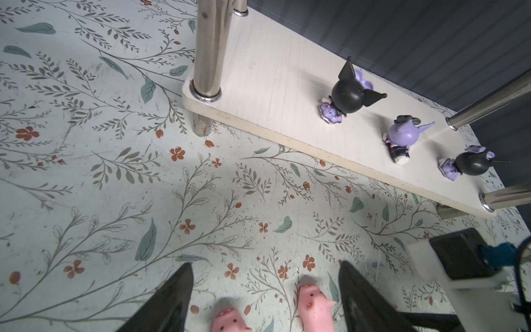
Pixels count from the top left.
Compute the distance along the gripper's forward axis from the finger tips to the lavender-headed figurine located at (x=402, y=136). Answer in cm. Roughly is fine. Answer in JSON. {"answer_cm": 17}
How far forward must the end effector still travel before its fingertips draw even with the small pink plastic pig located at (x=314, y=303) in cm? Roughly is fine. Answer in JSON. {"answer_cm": 4}
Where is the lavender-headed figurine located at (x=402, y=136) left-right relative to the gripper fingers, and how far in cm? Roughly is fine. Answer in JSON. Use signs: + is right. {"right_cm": 18}
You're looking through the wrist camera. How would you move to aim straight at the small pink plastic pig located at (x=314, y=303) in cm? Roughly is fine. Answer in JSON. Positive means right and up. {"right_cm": 5, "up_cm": -11}
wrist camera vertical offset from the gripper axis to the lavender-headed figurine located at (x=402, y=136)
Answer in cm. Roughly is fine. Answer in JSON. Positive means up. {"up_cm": 1}
